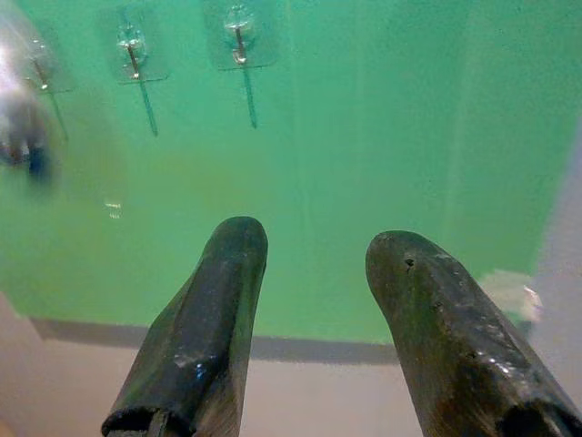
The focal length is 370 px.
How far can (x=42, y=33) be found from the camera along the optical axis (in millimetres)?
283

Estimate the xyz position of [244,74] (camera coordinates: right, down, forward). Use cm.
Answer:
(-3.2, -10.5, 27.5)

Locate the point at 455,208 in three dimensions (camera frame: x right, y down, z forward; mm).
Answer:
(139, -5, 304)

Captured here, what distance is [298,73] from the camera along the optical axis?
269mm

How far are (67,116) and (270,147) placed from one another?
0.583ft

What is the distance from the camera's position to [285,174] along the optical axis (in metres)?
0.31

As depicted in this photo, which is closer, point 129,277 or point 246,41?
point 246,41

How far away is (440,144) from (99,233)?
335mm

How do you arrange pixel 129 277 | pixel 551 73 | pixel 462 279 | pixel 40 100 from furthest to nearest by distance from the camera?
pixel 129 277
pixel 40 100
pixel 551 73
pixel 462 279

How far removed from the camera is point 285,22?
0.25m

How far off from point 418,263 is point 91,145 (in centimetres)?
33.0

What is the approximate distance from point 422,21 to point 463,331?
239mm

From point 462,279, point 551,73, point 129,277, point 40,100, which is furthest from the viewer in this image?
point 129,277

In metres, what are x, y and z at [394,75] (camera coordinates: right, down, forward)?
(0.076, -0.099, 0.259)

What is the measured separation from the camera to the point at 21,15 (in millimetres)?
279

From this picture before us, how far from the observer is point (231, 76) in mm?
277

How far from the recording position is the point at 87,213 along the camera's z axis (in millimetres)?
369

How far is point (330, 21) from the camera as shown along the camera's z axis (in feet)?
0.81

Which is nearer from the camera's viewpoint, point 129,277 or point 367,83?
point 367,83

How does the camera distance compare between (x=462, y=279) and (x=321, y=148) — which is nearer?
(x=462, y=279)

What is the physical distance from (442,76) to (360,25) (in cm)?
6.7

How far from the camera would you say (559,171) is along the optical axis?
0.28m

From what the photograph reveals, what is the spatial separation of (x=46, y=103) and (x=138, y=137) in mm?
82
